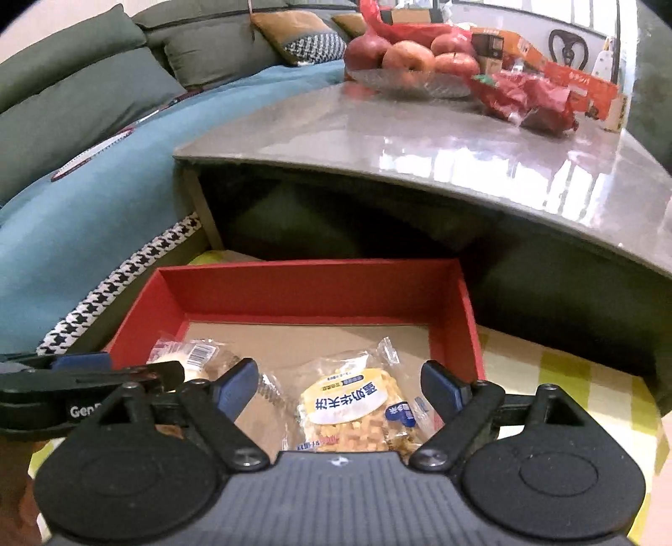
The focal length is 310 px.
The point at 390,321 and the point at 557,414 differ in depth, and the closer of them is the point at 557,414.
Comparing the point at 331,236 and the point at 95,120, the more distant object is the point at 95,120.
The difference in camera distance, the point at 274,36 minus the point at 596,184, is 72.9 centimetres.
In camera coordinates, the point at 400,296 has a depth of 26.9 centimetres.
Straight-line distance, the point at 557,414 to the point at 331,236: 24.5 centimetres.
